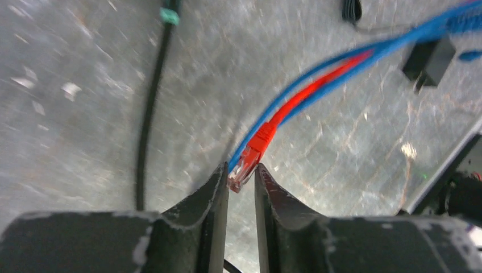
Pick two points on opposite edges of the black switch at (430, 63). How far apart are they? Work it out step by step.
True span ≈ 4.2 cm
Edges: (411, 53), (445, 71)
Span in pixels = √((445 − 411)² + (71 − 53)²) = 38 px
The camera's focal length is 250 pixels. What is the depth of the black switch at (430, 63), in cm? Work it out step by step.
Depth = focal length × true span ÷ span in pixels = 250 × 4.2 ÷ 38 = 27.6 cm
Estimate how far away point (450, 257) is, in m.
0.03
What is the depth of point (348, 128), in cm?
27.0
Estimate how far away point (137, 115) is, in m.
0.18
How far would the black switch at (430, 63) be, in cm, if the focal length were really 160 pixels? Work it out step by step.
Depth = focal length × true span ÷ span in pixels = 160 × 4.2 ÷ 38 = 17.7 cm
